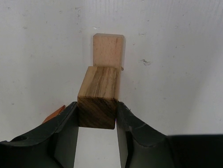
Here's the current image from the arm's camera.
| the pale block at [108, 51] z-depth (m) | 0.178 |
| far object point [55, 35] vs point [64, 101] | point [64, 101] |
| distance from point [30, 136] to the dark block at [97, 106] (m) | 0.062 |
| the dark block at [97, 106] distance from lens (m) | 0.132 |
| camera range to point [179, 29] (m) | 0.171 |
